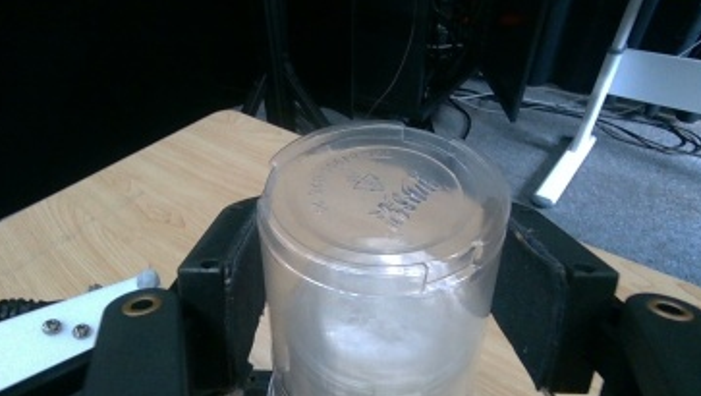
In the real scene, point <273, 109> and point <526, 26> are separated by 0.92 m, point to point.
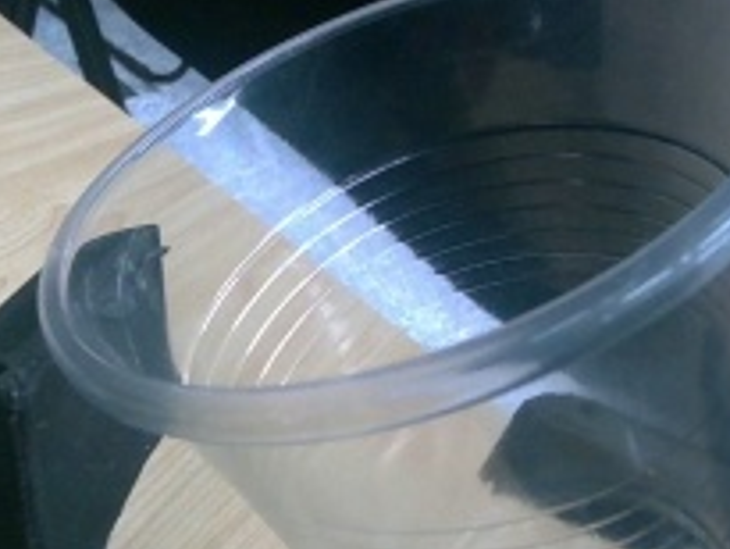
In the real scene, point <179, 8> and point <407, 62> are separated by 1.35 m, point to point.
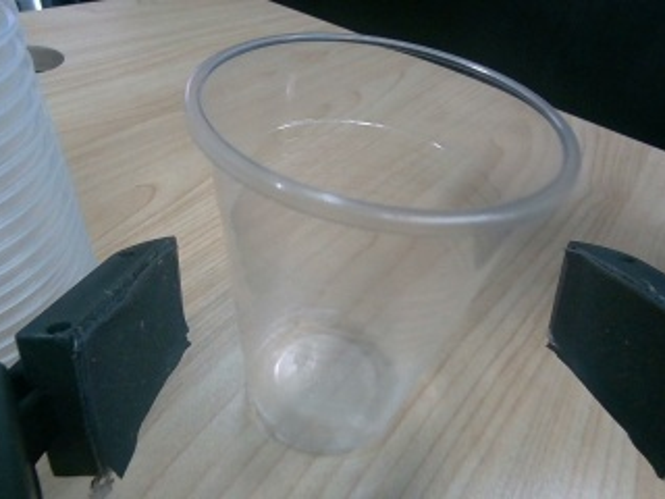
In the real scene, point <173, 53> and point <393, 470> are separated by 0.31 m, point to point.
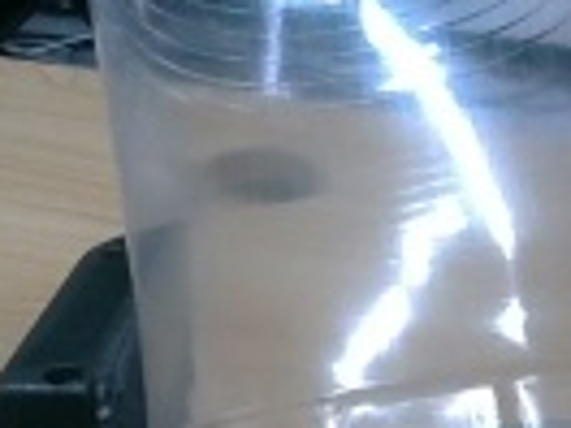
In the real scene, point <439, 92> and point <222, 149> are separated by 0.02 m, point to point.
